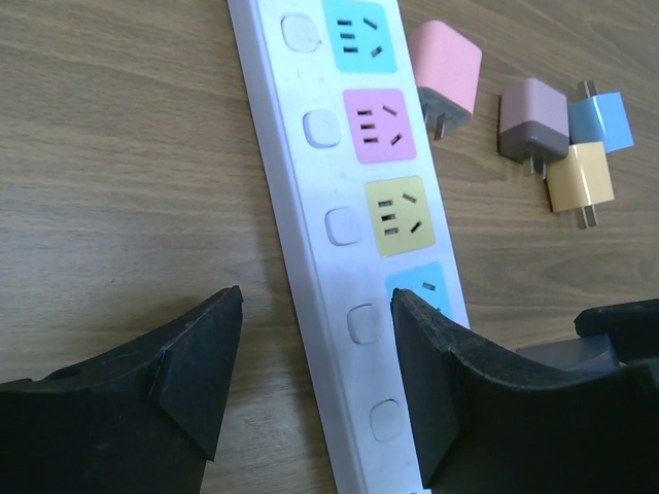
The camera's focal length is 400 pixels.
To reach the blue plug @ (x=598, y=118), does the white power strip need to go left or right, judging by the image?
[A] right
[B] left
A
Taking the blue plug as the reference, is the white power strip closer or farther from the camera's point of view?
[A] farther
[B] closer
B
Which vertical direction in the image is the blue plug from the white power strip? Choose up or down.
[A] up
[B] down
A
